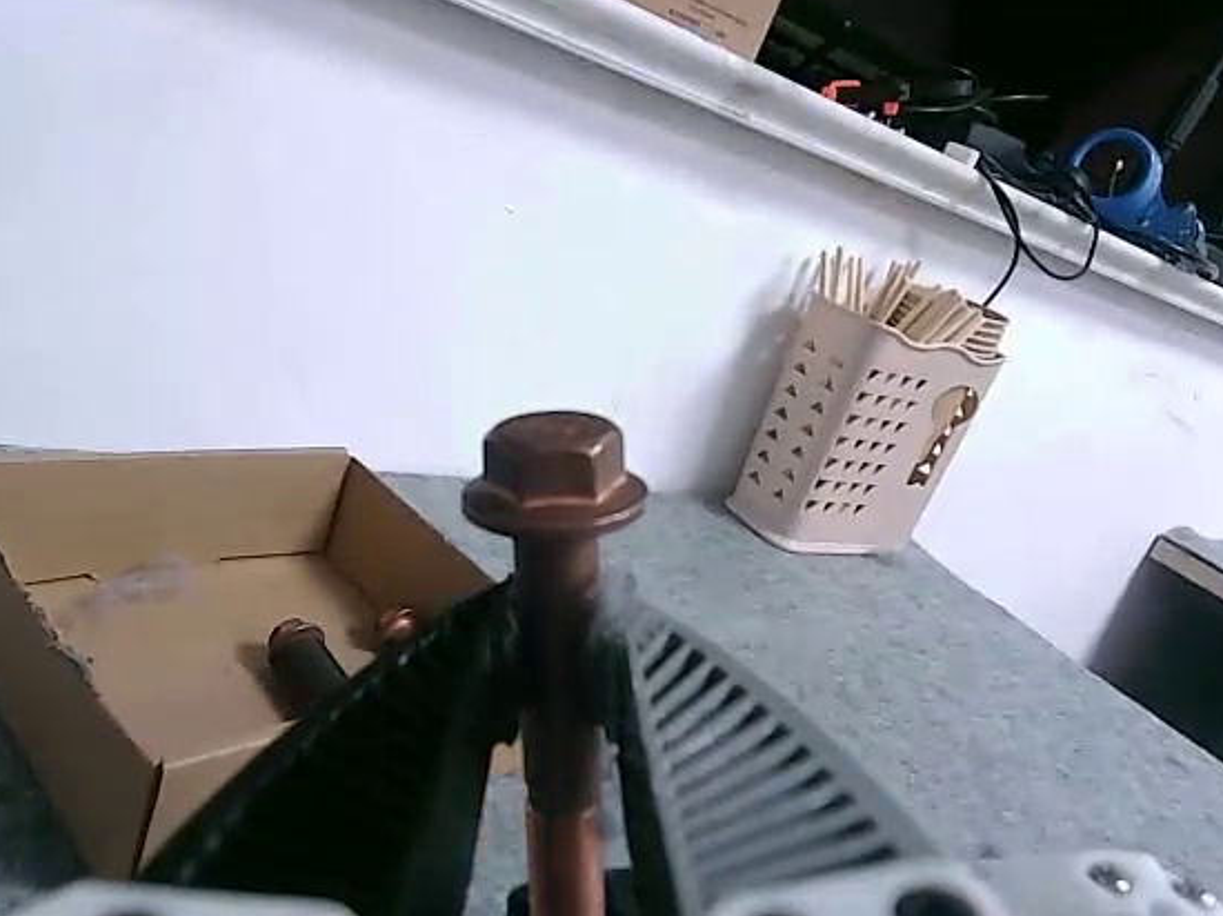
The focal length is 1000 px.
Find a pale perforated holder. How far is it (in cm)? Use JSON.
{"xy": [868, 414], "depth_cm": 65.5}
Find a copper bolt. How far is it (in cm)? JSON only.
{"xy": [557, 488], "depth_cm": 11.1}
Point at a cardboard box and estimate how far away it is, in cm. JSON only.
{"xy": [116, 588], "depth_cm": 36.7}
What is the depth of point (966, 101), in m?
0.711
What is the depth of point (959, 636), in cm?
62.7
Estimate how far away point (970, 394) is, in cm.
70.6
